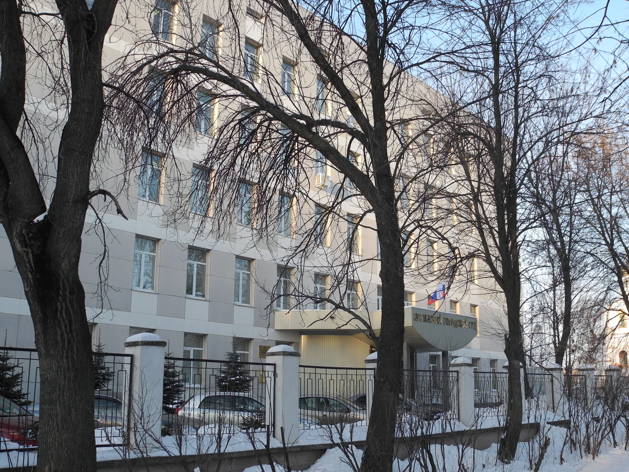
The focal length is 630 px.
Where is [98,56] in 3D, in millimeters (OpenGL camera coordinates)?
(-2551, 2125, -7632)

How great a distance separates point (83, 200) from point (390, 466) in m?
5.72

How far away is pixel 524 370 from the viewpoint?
60.6 feet

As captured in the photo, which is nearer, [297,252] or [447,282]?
[297,252]

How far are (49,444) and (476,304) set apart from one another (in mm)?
36026

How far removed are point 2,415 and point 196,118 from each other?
5.28 m

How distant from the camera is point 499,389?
17.1 m

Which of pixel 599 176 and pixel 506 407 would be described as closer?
pixel 506 407

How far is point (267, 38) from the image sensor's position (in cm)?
1244

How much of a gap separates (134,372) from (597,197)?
11.7m

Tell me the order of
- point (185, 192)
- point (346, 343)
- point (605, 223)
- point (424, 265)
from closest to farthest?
1. point (424, 265)
2. point (185, 192)
3. point (605, 223)
4. point (346, 343)

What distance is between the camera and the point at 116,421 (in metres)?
9.31

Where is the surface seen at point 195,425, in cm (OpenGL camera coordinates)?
(-168, -268, -898)

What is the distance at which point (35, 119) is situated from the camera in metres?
12.9

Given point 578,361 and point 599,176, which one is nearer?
point 599,176

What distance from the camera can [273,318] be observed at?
27.5m

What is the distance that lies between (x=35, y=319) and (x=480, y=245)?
13278 millimetres

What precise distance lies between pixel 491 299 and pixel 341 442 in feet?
101

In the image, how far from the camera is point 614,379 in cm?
1746

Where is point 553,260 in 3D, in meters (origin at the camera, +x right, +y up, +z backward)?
(8.11, -0.84, -20.93)

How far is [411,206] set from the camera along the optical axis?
11842 millimetres

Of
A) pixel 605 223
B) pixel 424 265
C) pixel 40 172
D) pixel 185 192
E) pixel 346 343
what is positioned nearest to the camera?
pixel 40 172

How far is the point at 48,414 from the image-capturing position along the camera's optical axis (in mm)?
6682
